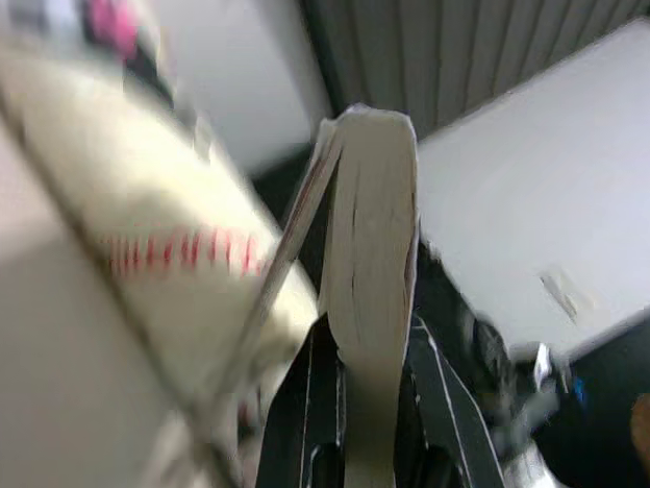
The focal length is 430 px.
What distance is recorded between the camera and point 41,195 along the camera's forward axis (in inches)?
10.43

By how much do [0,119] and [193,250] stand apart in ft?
0.518

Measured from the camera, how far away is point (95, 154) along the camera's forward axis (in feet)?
0.933

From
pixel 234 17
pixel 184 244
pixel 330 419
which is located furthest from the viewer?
pixel 234 17

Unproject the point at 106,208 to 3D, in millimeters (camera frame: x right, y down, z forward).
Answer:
(-143, -24, 278)

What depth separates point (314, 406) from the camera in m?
0.067

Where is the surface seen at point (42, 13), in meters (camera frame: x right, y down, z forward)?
(-0.188, -0.153, 0.280)

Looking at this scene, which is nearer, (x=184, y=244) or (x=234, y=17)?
(x=184, y=244)

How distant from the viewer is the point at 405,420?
71 millimetres

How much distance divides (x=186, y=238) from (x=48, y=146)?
0.386 feet

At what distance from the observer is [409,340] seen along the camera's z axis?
0.256 feet

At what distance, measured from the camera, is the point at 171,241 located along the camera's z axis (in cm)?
26.5

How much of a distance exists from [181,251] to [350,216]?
0.205m

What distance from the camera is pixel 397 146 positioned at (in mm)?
82

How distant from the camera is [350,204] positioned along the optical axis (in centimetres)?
8.0

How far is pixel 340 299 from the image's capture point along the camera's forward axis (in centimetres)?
7.7

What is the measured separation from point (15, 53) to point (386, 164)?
1.036 ft

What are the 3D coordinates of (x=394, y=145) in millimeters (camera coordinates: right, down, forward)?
(13, -19, 82)

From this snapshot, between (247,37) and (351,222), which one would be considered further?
(247,37)

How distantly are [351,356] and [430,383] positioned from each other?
0.047 feet

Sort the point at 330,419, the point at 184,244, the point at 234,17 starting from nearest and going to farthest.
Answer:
the point at 330,419 → the point at 184,244 → the point at 234,17

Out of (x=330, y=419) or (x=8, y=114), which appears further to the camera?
(x=8, y=114)

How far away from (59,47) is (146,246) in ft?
0.497
